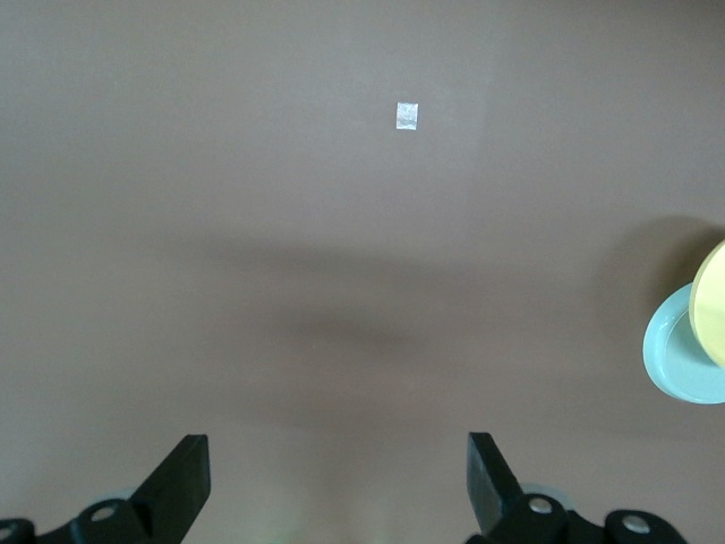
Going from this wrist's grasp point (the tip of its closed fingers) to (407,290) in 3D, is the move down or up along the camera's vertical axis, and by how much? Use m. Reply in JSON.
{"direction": "up", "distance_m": 0.044}

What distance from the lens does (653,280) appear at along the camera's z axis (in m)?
0.564

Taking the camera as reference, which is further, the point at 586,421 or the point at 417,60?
the point at 586,421

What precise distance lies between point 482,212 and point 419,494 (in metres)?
0.419

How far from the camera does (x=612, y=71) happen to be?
19.76 inches

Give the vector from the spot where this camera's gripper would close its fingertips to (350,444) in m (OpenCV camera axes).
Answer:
(-0.012, 0.177, 0.459)

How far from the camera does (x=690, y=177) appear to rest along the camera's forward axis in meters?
0.531

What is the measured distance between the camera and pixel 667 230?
54.8cm

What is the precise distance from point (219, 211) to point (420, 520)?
53.3cm

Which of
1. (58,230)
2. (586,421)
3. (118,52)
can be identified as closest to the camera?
(118,52)

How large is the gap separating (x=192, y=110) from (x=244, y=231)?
153mm

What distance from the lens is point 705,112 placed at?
51.3 cm

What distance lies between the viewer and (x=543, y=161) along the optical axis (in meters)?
0.527

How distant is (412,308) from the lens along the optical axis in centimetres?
57.4

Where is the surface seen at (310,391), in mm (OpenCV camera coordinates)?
(-76, 158, 603)

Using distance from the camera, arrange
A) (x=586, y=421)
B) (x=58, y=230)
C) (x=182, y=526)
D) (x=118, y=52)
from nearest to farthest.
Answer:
(x=182, y=526) < (x=118, y=52) < (x=58, y=230) < (x=586, y=421)

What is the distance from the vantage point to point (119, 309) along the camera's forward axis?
1.885ft

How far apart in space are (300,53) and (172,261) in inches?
11.69

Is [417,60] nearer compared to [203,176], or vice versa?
[417,60]

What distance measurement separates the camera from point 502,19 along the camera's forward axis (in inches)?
19.24

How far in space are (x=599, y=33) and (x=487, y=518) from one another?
55.3cm

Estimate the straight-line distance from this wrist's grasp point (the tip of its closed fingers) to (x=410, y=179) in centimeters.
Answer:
41.6

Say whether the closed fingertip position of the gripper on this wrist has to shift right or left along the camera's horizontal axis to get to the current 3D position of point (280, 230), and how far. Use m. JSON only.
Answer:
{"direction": "left", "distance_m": 0.096}

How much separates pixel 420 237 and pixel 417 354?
0.158 meters

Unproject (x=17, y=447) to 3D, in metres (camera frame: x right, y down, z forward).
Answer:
(-0.502, 0.245, 0.628)

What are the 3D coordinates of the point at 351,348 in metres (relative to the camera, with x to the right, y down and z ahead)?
(-0.019, 0.096, 0.587)

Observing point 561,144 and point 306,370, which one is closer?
point 561,144
